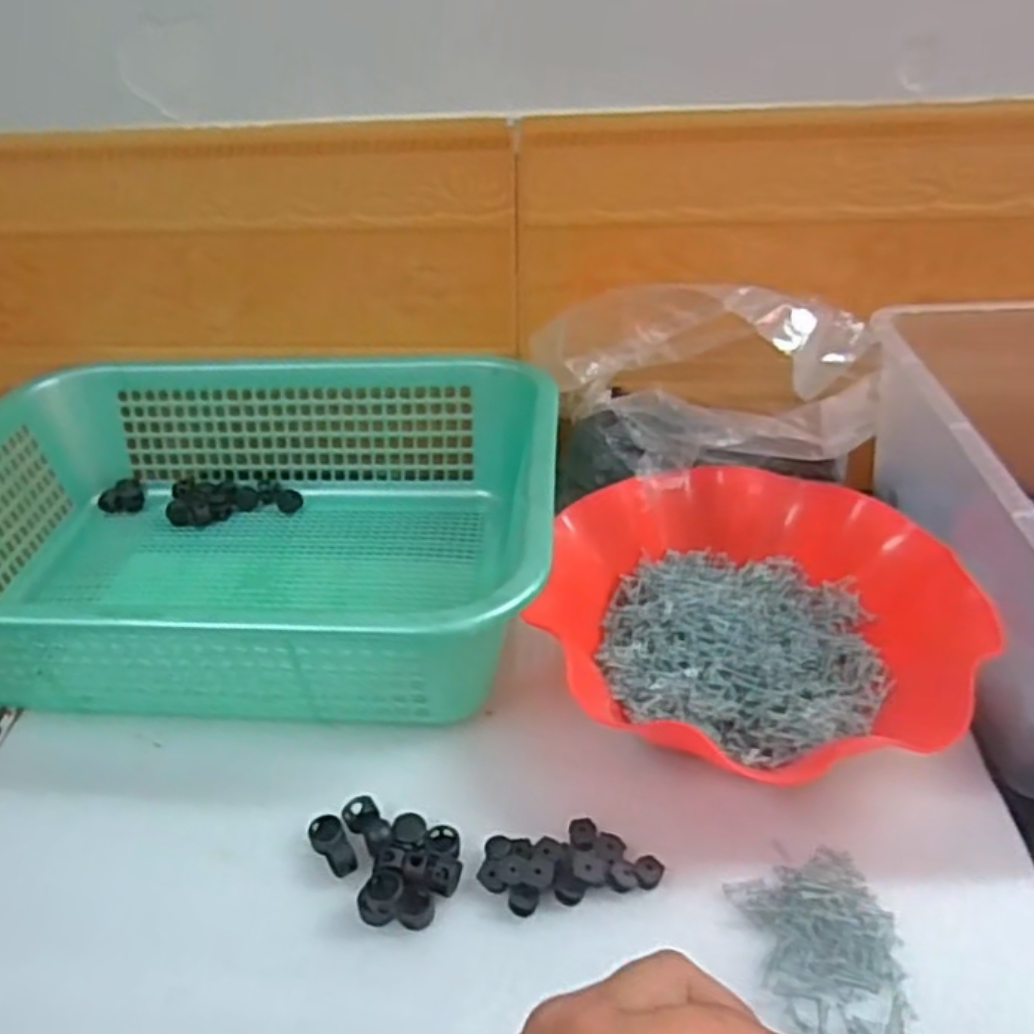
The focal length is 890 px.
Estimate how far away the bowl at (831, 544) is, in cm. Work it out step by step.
Opposite edges: (554, 541), (975, 700)
True size ≈ 24.5 cm
Apparent size = √((975 − 554)² + (700 − 541)²) = 450 px
Depth = focal length × true size / apparent size = 890 × 24.5 / 450 = 48.5 cm
